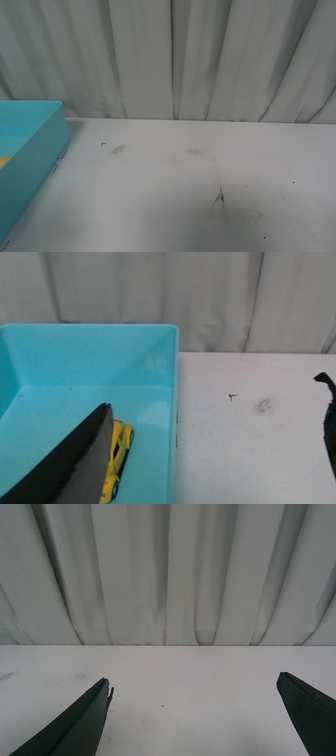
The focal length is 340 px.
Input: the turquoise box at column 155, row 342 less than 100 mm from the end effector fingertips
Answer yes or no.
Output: No
